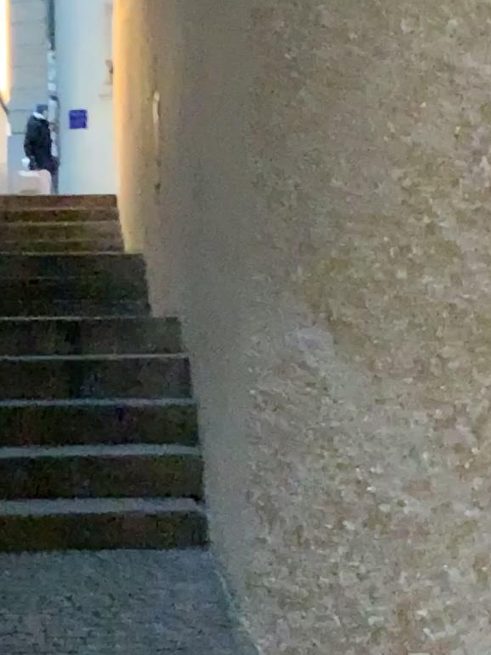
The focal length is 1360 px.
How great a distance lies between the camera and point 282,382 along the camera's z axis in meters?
2.85

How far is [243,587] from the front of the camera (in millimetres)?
3732

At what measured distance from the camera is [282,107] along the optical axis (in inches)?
112

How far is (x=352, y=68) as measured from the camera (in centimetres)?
217

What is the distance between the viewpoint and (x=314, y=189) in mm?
2488

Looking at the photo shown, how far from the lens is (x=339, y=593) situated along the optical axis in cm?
229

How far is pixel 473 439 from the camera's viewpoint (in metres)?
1.53

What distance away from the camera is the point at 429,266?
5.67 ft

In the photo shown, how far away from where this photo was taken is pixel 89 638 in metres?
3.60
